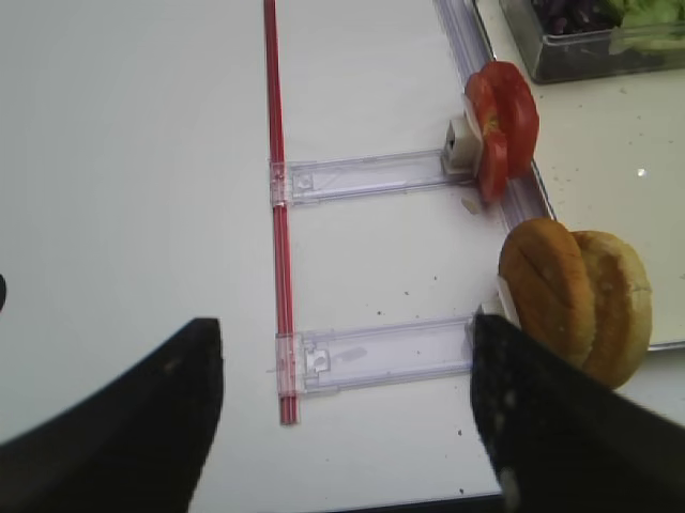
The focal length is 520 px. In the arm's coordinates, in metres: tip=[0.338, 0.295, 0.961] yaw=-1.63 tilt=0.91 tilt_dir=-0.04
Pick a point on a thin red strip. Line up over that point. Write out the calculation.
Thin red strip: pixel (276, 214)
Where the gripper would land: (351, 466)
Error right in the picture ≈ -0.053 m
Error up in the picture ≈ 0.171 m
Picture right, in the arm's axes = (cos(yaw), sin(yaw)) = (cos(-1.63), sin(-1.63)) = (-0.059, -0.998)
Picture up, in the arm's axes = (-sin(yaw), cos(yaw)) = (0.998, -0.059)
Move = error right × picture right + error up × picture up = -0.053 × (-0.059, -0.998) + 0.171 × (0.998, -0.059) = (0.174, 0.043) m
Goal = tip + move = (0.338, 0.295) + (0.174, 0.043) = (0.512, 0.338) m
Length of the move = √(0.174² + 0.043²) = 0.179 m
Lined up to begin with (within 0.02 m)? 0.179 ≥ 0.02, so no
